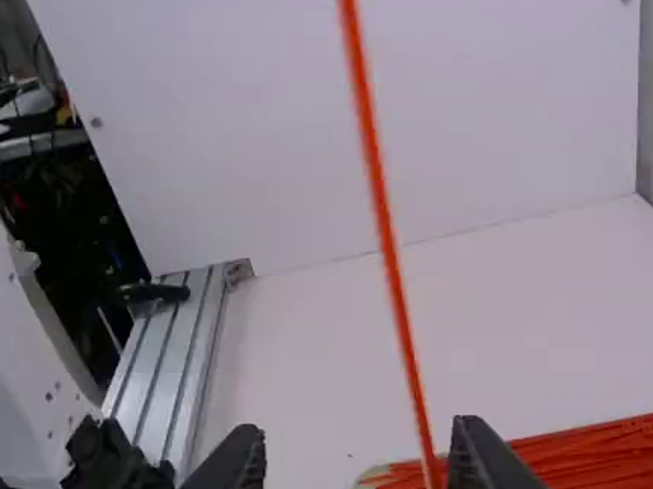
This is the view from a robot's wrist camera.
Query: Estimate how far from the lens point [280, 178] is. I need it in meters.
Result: 0.869
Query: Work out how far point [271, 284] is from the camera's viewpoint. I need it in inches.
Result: 36.5
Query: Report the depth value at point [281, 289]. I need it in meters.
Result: 0.911
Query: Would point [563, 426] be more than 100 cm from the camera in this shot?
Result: no
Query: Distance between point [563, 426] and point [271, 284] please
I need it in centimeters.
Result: 48.3
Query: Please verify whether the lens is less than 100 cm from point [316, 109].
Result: yes
